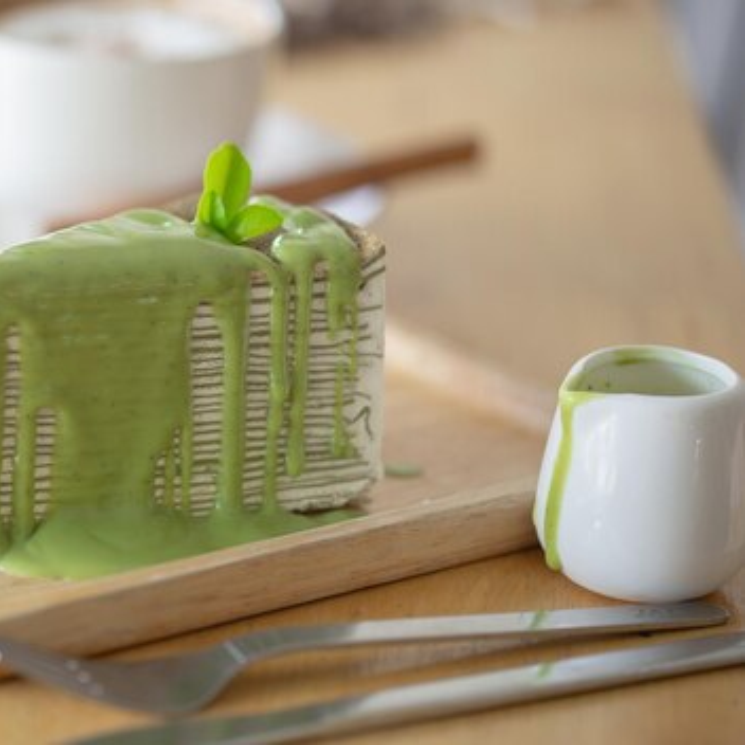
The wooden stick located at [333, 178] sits 92.2 cm from the camera.
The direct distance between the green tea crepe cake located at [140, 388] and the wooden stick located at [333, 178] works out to 22.8 cm.
